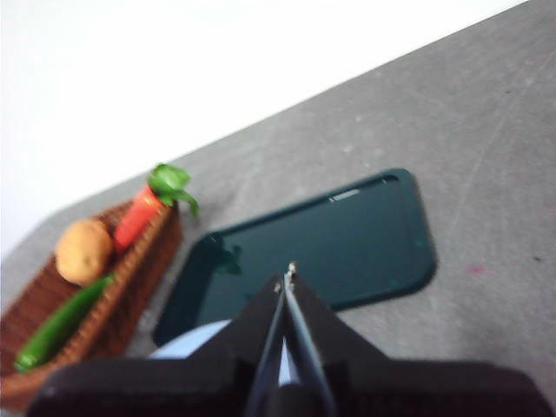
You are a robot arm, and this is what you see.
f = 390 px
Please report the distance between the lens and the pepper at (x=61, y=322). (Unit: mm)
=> Around 418 mm.
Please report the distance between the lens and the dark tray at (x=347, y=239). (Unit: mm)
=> Around 356 mm.
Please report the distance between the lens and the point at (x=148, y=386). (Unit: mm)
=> Around 53 mm.
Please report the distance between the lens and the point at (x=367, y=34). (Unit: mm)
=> Around 667 mm.
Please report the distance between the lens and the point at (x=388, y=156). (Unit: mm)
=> Around 440 mm.
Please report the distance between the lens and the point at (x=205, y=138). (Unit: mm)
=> Around 818 mm.
